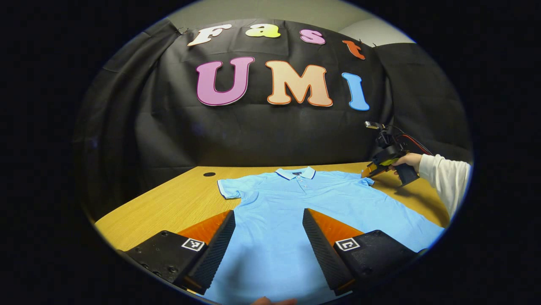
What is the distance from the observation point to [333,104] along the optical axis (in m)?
0.589

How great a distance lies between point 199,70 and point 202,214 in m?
0.751

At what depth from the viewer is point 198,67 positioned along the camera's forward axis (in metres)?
0.502

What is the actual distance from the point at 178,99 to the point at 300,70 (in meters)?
0.657

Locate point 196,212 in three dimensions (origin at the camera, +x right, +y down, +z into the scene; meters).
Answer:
(-0.162, 0.142, 0.241)

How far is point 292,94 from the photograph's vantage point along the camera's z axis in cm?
57.6

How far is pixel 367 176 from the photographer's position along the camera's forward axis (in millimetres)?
364

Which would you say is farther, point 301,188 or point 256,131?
point 256,131

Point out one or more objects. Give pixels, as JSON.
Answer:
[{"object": "white sleeve", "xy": [444, 173]}]

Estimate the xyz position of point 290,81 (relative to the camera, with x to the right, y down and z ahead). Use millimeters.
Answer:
(98, -407, 563)

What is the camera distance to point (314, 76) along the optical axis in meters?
0.558

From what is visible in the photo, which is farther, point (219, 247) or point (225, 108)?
point (225, 108)

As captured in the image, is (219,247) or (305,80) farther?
(305,80)

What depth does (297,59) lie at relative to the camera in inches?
21.10

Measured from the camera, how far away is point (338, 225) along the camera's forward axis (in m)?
0.099

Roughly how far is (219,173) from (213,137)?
0.206 metres

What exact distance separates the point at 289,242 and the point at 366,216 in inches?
6.55

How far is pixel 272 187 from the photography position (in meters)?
0.400
